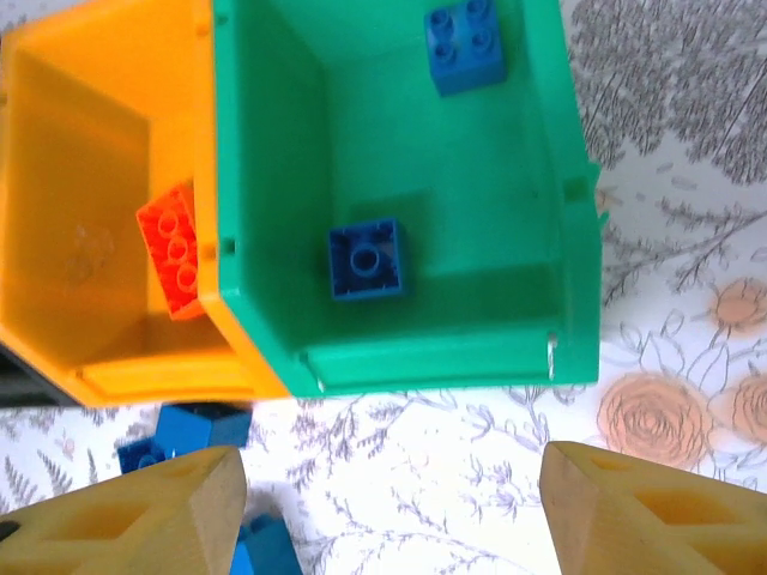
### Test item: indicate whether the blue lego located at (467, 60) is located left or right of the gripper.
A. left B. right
B

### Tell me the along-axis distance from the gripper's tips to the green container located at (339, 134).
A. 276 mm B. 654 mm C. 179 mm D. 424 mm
C

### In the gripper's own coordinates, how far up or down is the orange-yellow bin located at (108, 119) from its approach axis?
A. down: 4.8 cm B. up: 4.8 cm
B

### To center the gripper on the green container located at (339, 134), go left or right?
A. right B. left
B

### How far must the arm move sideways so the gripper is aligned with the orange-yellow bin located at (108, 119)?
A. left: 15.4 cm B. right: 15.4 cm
A

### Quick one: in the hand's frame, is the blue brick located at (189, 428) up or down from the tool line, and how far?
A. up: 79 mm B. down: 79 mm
B

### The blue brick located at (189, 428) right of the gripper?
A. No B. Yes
A

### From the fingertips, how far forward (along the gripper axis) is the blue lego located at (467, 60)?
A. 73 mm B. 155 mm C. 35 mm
B

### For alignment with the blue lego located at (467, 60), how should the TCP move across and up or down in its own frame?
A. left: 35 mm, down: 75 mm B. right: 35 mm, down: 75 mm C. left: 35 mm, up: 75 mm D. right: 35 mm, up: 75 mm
D

